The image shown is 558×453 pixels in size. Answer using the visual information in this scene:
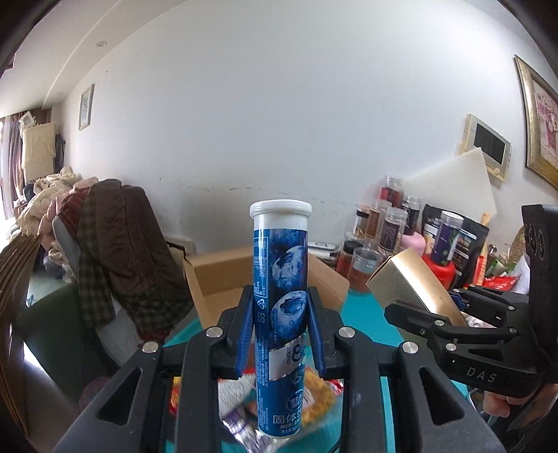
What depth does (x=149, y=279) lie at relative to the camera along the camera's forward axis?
744 mm

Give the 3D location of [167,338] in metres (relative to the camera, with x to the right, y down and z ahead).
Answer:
(-0.416, 0.385, 0.657)

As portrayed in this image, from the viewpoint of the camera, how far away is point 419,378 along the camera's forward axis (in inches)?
1.82

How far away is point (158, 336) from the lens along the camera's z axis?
638 mm

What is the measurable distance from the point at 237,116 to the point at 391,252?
26.73 inches

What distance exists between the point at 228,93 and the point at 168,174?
0.469 metres

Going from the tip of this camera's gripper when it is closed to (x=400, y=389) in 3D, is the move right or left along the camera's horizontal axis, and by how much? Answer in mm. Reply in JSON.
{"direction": "right", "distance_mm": 42}

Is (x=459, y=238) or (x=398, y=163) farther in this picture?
(x=398, y=163)

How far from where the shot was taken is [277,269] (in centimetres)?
9.9

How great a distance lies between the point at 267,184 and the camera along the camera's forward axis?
29.20 inches

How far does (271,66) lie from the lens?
0.579m

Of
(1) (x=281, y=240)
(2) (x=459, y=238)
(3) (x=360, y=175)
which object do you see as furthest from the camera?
(3) (x=360, y=175)

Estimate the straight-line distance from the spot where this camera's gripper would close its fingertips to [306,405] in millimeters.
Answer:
181

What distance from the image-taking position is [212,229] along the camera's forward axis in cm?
89.5

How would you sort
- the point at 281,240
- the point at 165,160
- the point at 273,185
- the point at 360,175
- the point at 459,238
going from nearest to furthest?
the point at 281,240 < the point at 459,238 < the point at 360,175 < the point at 273,185 < the point at 165,160

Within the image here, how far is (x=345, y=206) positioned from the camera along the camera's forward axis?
0.674 meters

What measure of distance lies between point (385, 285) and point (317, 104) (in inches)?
25.06

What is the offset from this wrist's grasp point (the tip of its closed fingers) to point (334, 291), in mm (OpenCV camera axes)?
(111, 75, 273)

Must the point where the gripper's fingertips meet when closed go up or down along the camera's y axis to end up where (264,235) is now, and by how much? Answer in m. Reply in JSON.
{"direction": "up", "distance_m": 0.035}

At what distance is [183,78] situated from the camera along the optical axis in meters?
0.695

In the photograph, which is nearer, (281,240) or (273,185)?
(281,240)

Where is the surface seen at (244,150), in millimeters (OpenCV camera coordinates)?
(-120, -307, 726)

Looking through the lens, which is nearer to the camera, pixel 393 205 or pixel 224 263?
pixel 224 263

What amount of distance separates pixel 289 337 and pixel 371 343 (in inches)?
1.63

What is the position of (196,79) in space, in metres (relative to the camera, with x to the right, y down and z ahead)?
(-0.346, -0.661, 0.679)

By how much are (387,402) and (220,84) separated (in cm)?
105.0

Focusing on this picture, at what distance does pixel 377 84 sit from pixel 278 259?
0.697m
